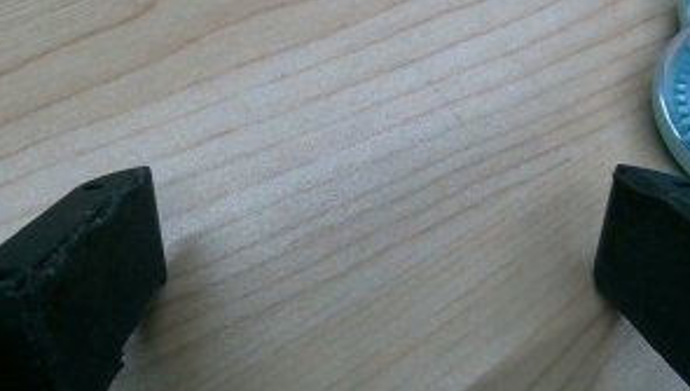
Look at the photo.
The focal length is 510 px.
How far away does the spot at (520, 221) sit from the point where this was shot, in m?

0.103 metres

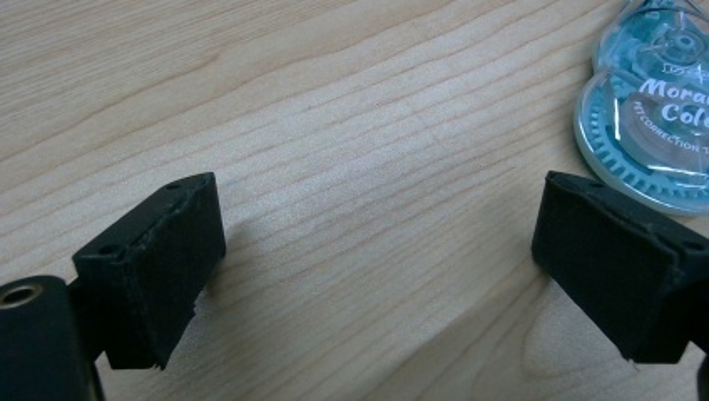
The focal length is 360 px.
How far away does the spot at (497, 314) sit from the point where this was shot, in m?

0.092 metres

